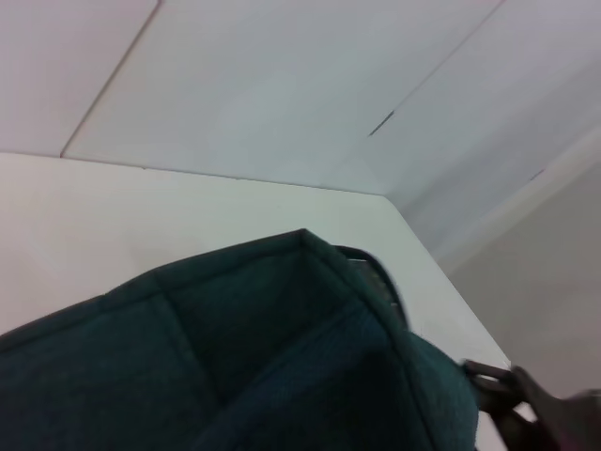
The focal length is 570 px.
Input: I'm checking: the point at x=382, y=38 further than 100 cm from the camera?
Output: No.
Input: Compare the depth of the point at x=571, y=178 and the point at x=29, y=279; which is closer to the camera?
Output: The point at x=29, y=279.
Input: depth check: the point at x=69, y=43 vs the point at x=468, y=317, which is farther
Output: The point at x=468, y=317.
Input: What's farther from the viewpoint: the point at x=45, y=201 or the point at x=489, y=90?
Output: The point at x=489, y=90.
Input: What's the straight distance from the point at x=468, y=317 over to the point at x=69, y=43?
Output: 67.4 cm.
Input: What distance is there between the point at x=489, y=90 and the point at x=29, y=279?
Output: 66.2 cm.
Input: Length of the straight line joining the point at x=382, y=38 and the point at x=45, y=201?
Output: 35.4 cm.
